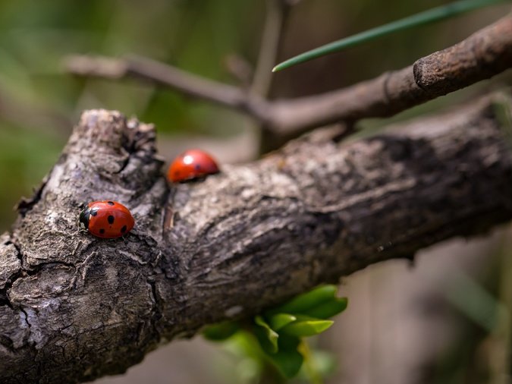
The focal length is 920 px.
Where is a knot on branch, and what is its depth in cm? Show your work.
Position in the image: (89, 180)
Edge pixels: (22, 257), (154, 128)
Size in pixels = √((154 - 22)² + (257 - 128)²) = 185 px
Physical size ≈ 2.8 cm
Distance from the camera = focal length × physical size / size in pixels = 920 × 2.8 / 185 = 13.9 cm
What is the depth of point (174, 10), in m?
0.309
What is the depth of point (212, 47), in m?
0.305
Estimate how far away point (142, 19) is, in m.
0.306
